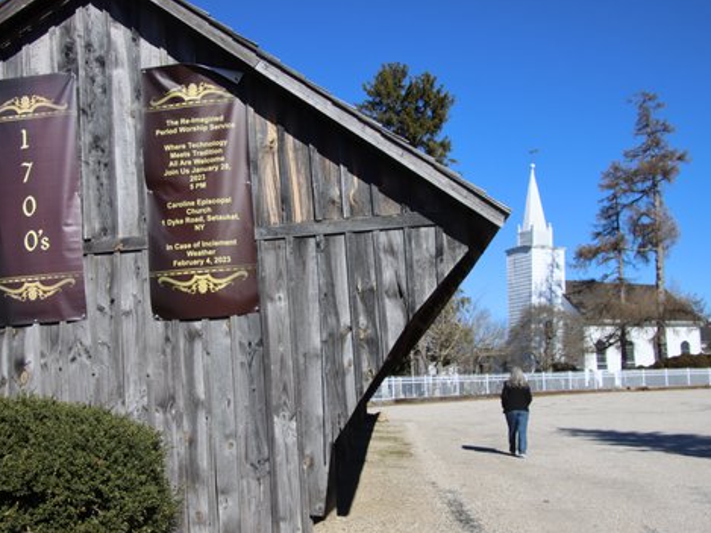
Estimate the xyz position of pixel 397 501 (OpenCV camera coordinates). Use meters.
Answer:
(0.57, 3.18, 11.09)

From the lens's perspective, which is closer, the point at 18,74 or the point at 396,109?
the point at 18,74

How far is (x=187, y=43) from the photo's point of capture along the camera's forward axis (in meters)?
7.50

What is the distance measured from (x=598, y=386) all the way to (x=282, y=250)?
48.3m

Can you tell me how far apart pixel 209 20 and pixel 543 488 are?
8.63 m

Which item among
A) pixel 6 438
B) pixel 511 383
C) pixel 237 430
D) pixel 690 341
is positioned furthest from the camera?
pixel 690 341

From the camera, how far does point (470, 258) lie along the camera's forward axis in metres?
7.77

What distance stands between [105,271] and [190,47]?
2195 millimetres

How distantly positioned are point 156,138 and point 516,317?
6852 centimetres

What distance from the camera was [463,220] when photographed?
23.0 feet

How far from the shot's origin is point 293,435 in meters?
6.99

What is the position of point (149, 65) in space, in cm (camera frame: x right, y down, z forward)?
(-189, -184, 748)

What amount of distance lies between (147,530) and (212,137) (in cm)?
343

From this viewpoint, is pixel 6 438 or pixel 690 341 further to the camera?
pixel 690 341

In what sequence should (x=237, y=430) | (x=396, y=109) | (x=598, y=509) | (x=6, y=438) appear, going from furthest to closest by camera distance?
(x=396, y=109), (x=598, y=509), (x=237, y=430), (x=6, y=438)

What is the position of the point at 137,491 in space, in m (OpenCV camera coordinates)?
(-1.57, 1.62, 5.85)

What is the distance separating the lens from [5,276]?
739 centimetres

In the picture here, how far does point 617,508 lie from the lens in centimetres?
1066

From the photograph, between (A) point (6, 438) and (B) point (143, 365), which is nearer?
(A) point (6, 438)

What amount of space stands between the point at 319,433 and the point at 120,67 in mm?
3800

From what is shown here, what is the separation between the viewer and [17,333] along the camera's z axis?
739cm

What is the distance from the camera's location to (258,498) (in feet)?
23.0

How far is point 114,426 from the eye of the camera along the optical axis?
5944 millimetres
